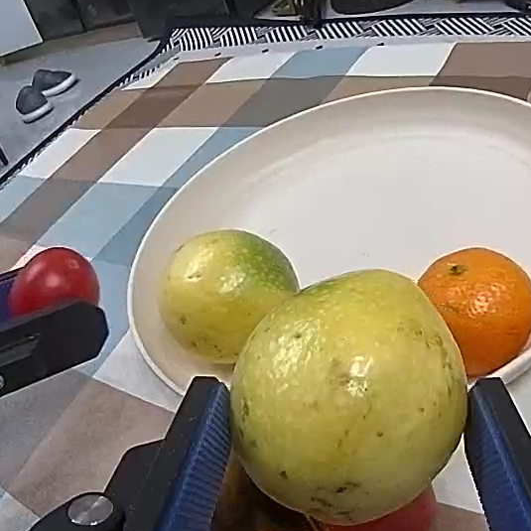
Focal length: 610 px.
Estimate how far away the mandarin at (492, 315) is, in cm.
21.0
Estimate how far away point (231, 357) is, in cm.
22.5
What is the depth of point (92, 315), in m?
0.176
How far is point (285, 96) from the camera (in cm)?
43.7
